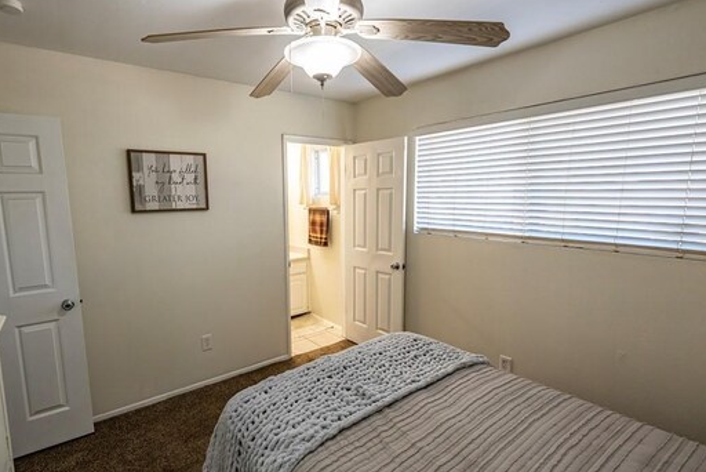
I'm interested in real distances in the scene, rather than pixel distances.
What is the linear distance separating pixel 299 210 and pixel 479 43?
11.1 feet

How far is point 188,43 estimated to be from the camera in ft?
6.59

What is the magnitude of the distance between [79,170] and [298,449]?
6.98 feet

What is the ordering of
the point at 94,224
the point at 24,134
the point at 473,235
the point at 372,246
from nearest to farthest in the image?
1. the point at 24,134
2. the point at 94,224
3. the point at 473,235
4. the point at 372,246

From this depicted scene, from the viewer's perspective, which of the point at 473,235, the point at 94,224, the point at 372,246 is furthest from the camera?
the point at 372,246

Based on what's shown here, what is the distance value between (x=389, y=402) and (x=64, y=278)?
2.02m

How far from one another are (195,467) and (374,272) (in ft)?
6.67

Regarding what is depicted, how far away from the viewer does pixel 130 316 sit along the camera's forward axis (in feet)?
7.79

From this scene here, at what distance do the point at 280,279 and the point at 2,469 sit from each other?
2.15 meters

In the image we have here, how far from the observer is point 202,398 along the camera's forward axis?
2.61m

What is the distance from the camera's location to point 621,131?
82.3 inches

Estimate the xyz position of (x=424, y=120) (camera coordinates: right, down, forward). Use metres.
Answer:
(0.56, -0.93, 2.98)

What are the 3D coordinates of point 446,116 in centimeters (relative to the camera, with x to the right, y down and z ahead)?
(70, -91, 283)

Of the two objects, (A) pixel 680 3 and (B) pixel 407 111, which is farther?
(B) pixel 407 111

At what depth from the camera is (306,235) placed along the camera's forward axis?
4.43 meters

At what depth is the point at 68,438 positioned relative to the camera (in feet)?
6.79

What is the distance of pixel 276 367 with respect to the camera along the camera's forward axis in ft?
10.3

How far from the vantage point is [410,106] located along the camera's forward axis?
3.06 m

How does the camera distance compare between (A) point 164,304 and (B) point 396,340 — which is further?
(A) point 164,304

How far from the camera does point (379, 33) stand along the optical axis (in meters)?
1.42

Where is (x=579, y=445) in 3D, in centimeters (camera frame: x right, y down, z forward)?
(77, 72, 129)

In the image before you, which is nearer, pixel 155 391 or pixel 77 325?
pixel 77 325

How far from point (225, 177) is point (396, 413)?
2134 millimetres
